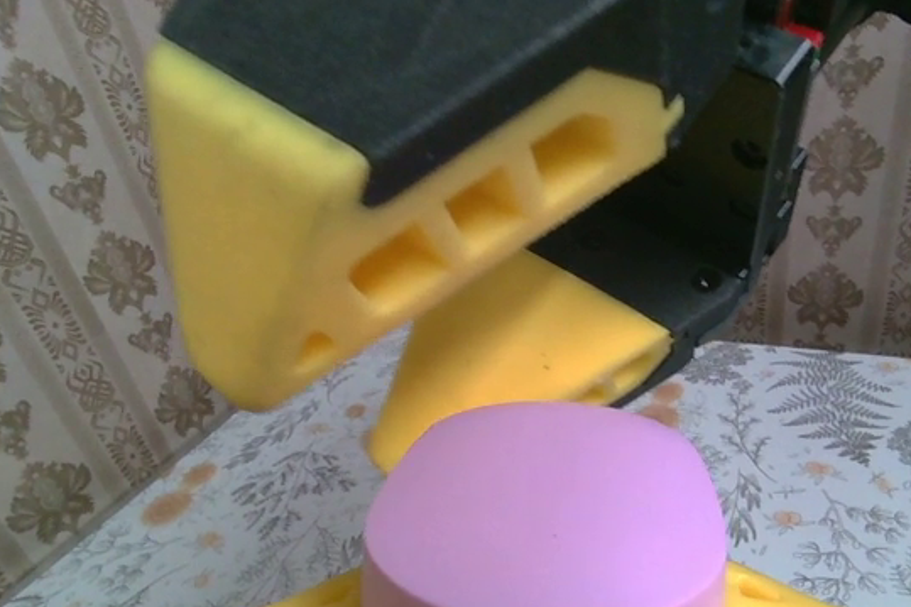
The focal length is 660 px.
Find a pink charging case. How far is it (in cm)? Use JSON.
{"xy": [543, 579], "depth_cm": 6.0}
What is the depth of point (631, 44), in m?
0.064
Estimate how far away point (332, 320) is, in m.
0.073
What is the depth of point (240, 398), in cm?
7.8
